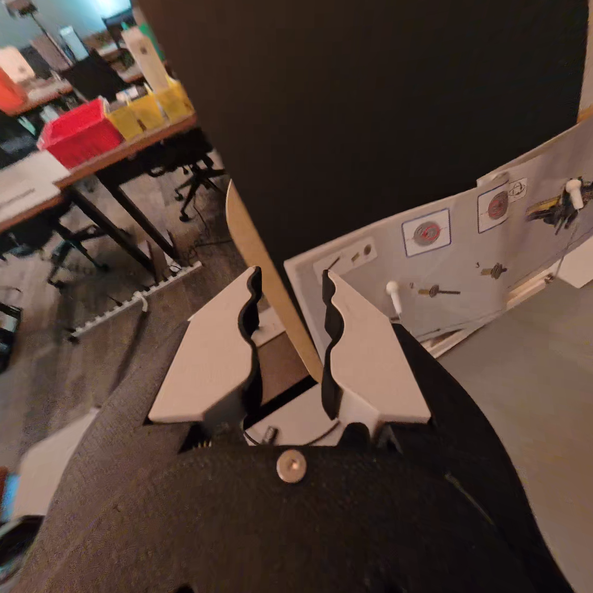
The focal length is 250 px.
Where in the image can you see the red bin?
(80, 135)

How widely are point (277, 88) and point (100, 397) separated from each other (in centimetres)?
166.5

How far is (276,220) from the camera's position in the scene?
174 millimetres

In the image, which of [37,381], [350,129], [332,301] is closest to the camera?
[332,301]

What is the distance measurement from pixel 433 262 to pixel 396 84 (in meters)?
0.13

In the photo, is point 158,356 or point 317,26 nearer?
point 158,356

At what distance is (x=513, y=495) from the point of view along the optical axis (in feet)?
0.16

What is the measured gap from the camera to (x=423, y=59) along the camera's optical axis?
16.4 centimetres

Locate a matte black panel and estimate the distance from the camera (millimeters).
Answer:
(353,128), 167 millimeters

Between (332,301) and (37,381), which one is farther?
(37,381)

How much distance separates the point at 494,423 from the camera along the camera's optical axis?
31.7 cm

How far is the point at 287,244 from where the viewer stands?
0.18 meters

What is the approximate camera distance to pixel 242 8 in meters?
0.14

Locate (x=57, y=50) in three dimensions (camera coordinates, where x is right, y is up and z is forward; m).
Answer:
(-2.841, 2.926, 2.955)

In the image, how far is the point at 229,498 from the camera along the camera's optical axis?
46 millimetres

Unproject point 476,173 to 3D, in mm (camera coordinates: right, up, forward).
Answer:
(145, 99, 200)

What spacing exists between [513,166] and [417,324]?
0.496ft

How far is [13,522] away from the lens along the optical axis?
0.29m

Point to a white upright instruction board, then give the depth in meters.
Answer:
(449, 256), 0.203 meters

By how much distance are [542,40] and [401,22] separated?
0.11 m

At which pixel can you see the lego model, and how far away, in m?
[555, 205], 0.230 m
